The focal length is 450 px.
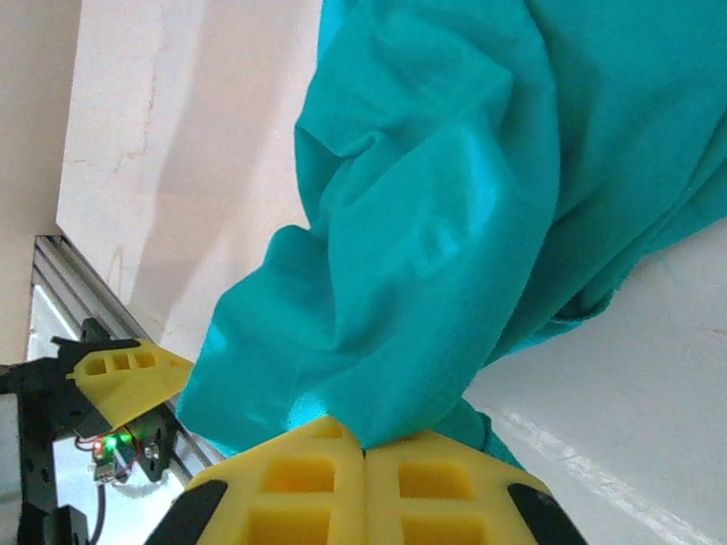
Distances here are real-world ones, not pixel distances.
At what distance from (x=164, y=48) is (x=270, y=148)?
0.175 metres

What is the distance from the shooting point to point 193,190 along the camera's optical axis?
13.73 inches

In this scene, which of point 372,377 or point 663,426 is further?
point 663,426

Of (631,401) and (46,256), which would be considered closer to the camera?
(631,401)

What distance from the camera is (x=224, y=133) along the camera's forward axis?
321 mm

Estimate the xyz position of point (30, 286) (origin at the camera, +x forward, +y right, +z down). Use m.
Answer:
(0.629, -0.471, 0.020)

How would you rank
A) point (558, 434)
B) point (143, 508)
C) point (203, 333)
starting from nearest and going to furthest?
point (558, 434) < point (203, 333) < point (143, 508)

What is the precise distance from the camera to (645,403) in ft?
0.524

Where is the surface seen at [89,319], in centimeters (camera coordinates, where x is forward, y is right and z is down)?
(48.0, -29.5, 5.1)

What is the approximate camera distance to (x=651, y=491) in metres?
0.160

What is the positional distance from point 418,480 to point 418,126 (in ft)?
0.416

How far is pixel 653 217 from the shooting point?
0.128 meters

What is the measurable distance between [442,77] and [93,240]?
455 millimetres

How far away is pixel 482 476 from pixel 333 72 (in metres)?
0.177

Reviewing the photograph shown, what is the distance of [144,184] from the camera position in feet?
1.318

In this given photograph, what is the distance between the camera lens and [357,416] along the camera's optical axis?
7.9 centimetres

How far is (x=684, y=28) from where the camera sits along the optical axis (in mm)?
125

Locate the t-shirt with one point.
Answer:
(454,226)
